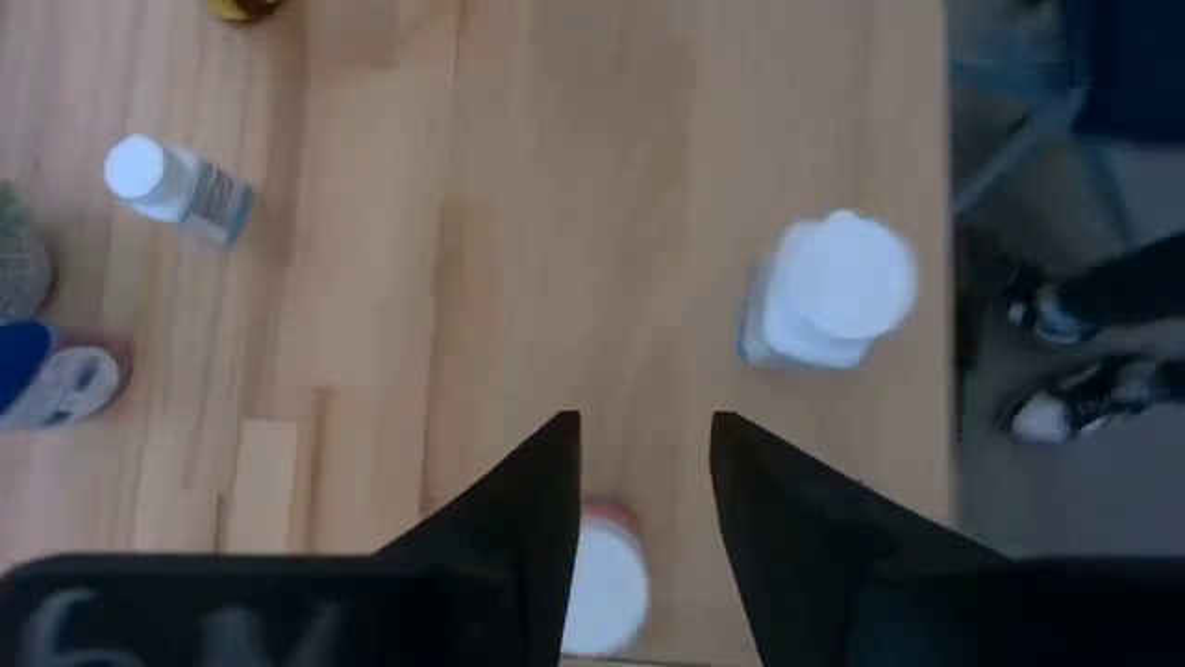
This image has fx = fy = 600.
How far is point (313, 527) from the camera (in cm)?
41.6
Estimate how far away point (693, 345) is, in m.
0.270
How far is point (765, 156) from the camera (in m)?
0.277
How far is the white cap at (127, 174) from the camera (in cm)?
36.4
